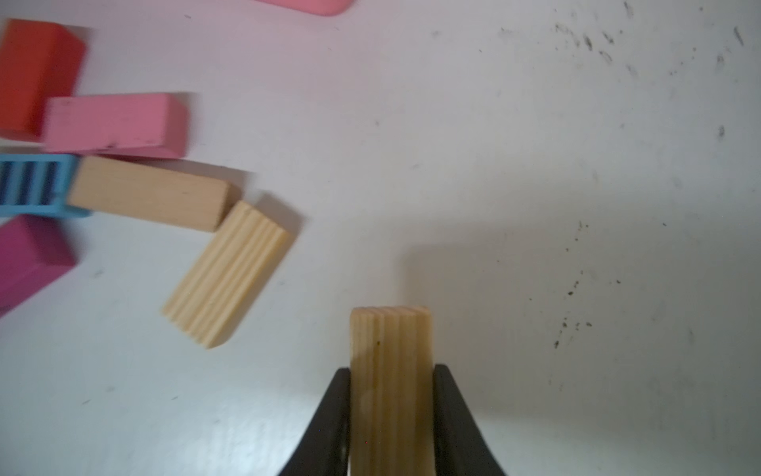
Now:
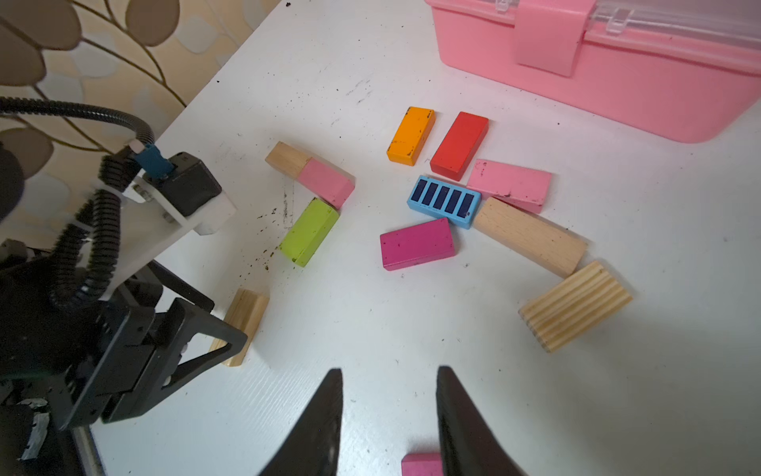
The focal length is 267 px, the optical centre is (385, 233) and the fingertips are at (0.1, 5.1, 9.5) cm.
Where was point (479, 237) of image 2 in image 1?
[109, 221]
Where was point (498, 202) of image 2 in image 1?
[104, 160]
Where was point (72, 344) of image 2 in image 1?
out of view
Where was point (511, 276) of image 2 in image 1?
[163, 260]
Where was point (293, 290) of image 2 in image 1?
out of view
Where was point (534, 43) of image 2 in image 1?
out of view
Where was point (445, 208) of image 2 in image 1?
[16, 198]
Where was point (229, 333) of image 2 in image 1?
out of view
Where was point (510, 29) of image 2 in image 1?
out of view
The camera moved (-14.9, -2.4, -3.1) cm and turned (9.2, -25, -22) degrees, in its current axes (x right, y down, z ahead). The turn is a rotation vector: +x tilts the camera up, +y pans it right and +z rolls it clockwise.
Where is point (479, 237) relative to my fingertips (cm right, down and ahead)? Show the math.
Same point in image 1: (109, 221)
Lens distortion: small
With the camera's turn undone = (109, 221) rotated by (-9.2, 25, 22) degrees = (293, 204)
Shift in x = 293 - 479 = -186 px
Pixels from centre = 293 - 385 = -92 px
Depth = (focal length * move right - pixels from centre * move ahead) / shift = (267 * (-14.9) - (-92) * (-3.1)) / (-186) = (-3978.3 - 285.2) / (-186) = -4263.5 / (-186) = 22.9 cm
Right of the camera = (x - centre x) * depth / focal length = (479 - 385) * 22.9 / 267 = 8.1 cm
Down from the camera = (y - centre y) * depth / focal length = (237 - 233) * 22.9 / 267 = 0.3 cm
From the fingertips = (right, down, depth) - fingertips = (8.1, 0.3, 22.9) - (0.1, 5.1, 9.5) = (8.0, -4.8, 13.4) cm
If I closed now, would that point be between the fingertips? no
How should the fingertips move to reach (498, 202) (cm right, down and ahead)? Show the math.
Same point in image 1: (104, 160)
Lens distortion: small
With the camera's turn undone = (104, 160) rotated by (-9.2, 25, 22) degrees = (309, 163)
Shift in x = 309 - 498 = -189 px
Pixels from centre = 309 - 385 = -76 px
Depth = (focal length * move right - pixels from centre * move ahead) / shift = (267 * (-14.9) - (-76) * (-3.1)) / (-189) = (-3978.3 - 235.6) / (-189) = -4213.9 / (-189) = 22.3 cm
Right of the camera = (x - centre x) * depth / focal length = (498 - 385) * 22.3 / 267 = 9.4 cm
Down from the camera = (y - centre y) * depth / focal length = (202 - 233) * 22.3 / 267 = -2.6 cm
From the fingertips = (right, down, depth) - fingertips = (9.4, -2.6, 22.3) - (0.1, 5.1, 9.5) = (9.3, -7.7, 12.8) cm
If I closed now, would that point be between the fingertips? no
